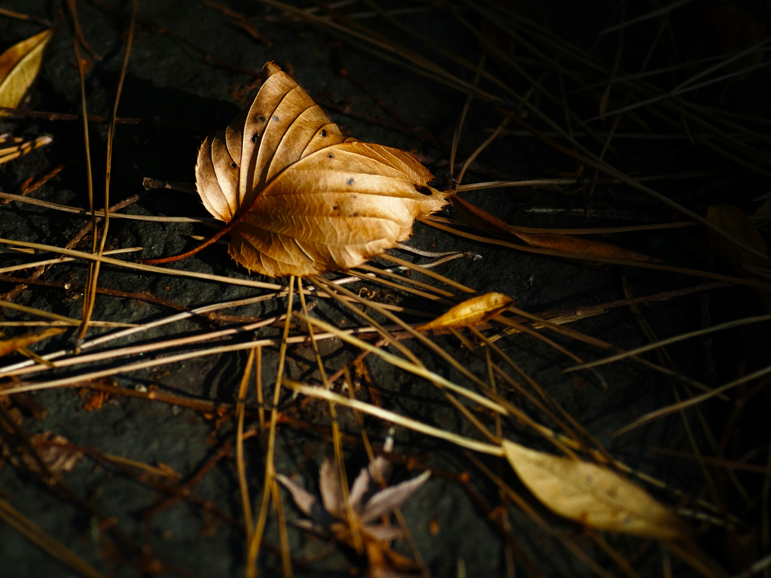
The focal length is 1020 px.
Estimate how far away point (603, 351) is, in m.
0.256
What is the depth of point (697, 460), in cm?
23.6
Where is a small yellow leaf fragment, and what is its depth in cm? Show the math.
Position in the image: (593, 494)
Edges: (502, 446), (687, 534)
Apparent span = sqrt((687 - 502)^2 + (534 - 446)^2) = 205 px
Physical span ≈ 4.5 cm
Depth = focal length * physical span / apparent span = 1020 * 4.5 / 205 = 22.4 cm
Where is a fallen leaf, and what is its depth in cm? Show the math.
Position in the image: (305, 186)
Edges: (201, 152), (441, 207)
Apparent span = sqrt((441 - 201)^2 + (207 - 152)^2) = 246 px
Physical span ≈ 6.1 cm
Depth = focal length * physical span / apparent span = 1020 * 6.1 / 246 = 25.3 cm
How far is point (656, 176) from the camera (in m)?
0.290
